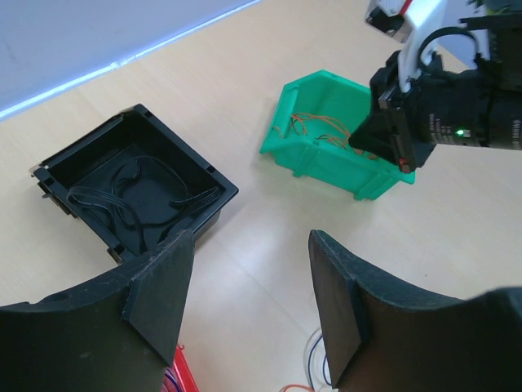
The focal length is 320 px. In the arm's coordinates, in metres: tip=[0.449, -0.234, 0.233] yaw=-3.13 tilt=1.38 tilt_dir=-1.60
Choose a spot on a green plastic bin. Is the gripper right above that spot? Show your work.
Green plastic bin: pixel (323, 93)
Where the gripper would land: (220, 310)
Offset right in the picture: about 0.118 m
Offset up in the picture: about 0.271 m
Picture right, in the arm's axes = (cos(yaw), sin(yaw)) = (cos(-3.13), sin(-3.13)) = (-1.000, -0.012)
Picture up, in the arm's axes = (-sin(yaw), cos(yaw)) = (0.012, -1.000)
Move = offset right * picture right + offset up * picture up = 0.118 * (-1.000, -0.012) + 0.271 * (0.012, -1.000) = (-0.115, -0.272) m
New position = tip + move = (0.449, -0.234) + (-0.115, -0.272) = (0.334, -0.506) m
Length of the move = sqrt((-0.115)^2 + (-0.272)^2) = 0.295 m
Lined up (within 0.02 m)? 0.295 >= 0.02, so no
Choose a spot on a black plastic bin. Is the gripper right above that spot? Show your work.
Black plastic bin: pixel (129, 179)
Where the gripper would land: (220, 310)
Offset right in the picture: about -0.113 m
Offset up in the picture: about 0.140 m
Picture right, in the arm's axes = (cos(yaw), sin(yaw)) = (cos(-3.13), sin(-3.13)) = (-1.000, -0.012)
Picture up, in the arm's axes = (-sin(yaw), cos(yaw)) = (0.012, -1.000)
Move = offset right * picture right + offset up * picture up = -0.113 * (-1.000, -0.012) + 0.140 * (0.012, -1.000) = (0.115, -0.139) m
New position = tip + move = (0.449, -0.234) + (0.115, -0.139) = (0.564, -0.373) m
Length of the move = sqrt(0.115^2 + (-0.139)^2) = 0.180 m
Lined up (within 0.02 m)? 0.180 >= 0.02, so no
